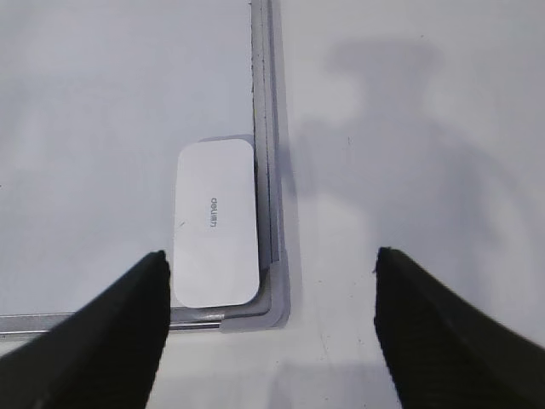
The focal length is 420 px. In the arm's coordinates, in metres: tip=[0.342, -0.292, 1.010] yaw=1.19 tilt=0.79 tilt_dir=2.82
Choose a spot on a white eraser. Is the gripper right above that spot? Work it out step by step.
White eraser: pixel (216, 260)
Where the gripper would land: (284, 319)
Gap right in the image ≈ -0.046 m
Gap up in the image ≈ 0.039 m
Image right, in the arm's axes = (cos(yaw), sin(yaw)) = (cos(1.19), sin(1.19)) = (0.372, 0.928)
Image up, in the arm's axes = (-sin(yaw), cos(yaw)) = (-0.928, 0.372)
Move = gap right · image right + gap up · image up = -0.046 · (0.372, 0.928) + 0.039 · (-0.928, 0.372) = (-0.053, -0.028) m
Target = tip + move = (0.342, -0.292) + (-0.053, -0.028) = (0.289, -0.320) m
Length of the move = √((-0.053)² + (-0.028)²) = 0.060 m
Lined up (within 0.02 m)? 0.060 ≥ 0.02, so no
